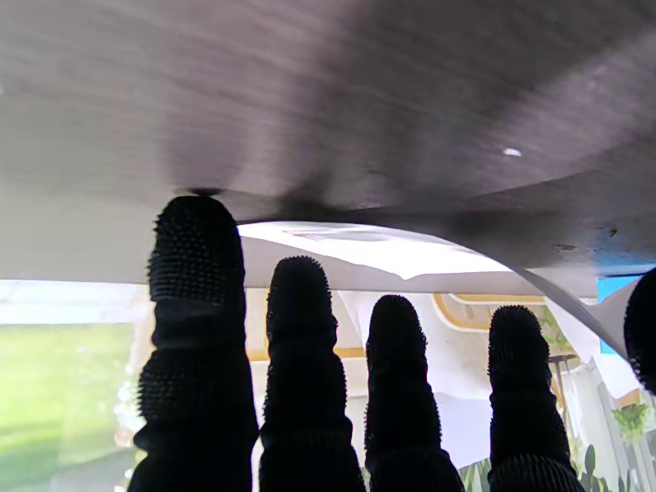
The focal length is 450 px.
Between pixel [211, 123] and pixel [469, 179], the one closer to the camera is pixel [211, 123].
Of pixel [7, 350] and pixel [174, 412], the one sitting further away is pixel [7, 350].
The image puts pixel [223, 232] at a depth of 91 millimetres.
In this image, the depth of pixel [183, 115] is roughly 64 millimetres.
The camera is separated from pixel [554, 152] by 71 millimetres.
